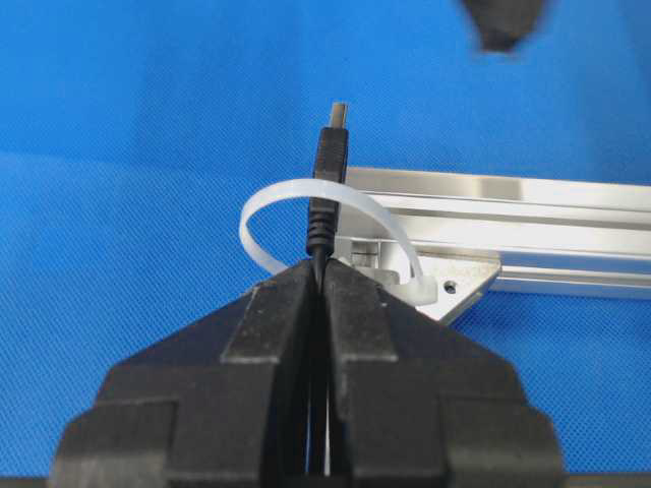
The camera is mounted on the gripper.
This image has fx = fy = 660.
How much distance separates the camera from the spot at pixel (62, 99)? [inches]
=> 10.6in.
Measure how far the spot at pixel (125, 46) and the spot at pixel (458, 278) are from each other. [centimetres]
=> 17.9cm.
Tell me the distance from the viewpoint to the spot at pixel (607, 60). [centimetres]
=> 28.5cm.
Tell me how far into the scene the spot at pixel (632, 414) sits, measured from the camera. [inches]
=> 8.2in.
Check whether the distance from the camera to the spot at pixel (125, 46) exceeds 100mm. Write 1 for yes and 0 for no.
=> 1
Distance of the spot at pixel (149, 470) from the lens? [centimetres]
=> 6.4cm.
